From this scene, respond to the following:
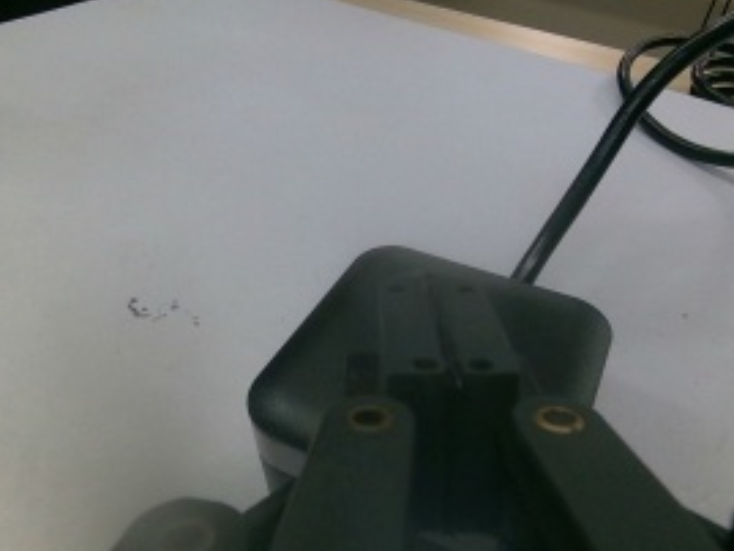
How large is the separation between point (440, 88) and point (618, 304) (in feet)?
0.606

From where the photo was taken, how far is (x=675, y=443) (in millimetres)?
165

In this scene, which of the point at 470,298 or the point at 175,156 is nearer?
the point at 470,298

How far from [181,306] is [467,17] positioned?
1.272ft

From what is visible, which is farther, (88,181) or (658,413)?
(88,181)

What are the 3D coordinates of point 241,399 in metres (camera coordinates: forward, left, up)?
(0.181, 0.038, -0.038)

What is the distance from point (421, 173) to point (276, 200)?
6.7cm

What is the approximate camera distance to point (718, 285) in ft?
0.699

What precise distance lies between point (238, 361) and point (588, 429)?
0.465 ft

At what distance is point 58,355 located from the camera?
19.6 cm

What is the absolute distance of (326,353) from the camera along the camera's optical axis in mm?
116

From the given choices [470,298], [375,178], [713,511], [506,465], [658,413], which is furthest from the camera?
[375,178]

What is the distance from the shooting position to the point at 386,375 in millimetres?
79

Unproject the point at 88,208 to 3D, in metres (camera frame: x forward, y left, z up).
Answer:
(0.261, 0.122, 0.029)

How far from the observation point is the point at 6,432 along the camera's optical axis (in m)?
0.174

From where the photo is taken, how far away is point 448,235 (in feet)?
0.783

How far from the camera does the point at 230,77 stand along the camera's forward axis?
0.362 meters

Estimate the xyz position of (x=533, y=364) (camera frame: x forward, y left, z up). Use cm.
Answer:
(9.4, -2.6, -1.4)

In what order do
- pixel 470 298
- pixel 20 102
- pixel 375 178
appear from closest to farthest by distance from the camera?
1. pixel 470 298
2. pixel 375 178
3. pixel 20 102

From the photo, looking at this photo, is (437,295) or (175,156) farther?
(175,156)

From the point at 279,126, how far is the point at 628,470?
28.0 cm

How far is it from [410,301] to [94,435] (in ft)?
0.397

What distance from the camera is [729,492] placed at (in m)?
0.153
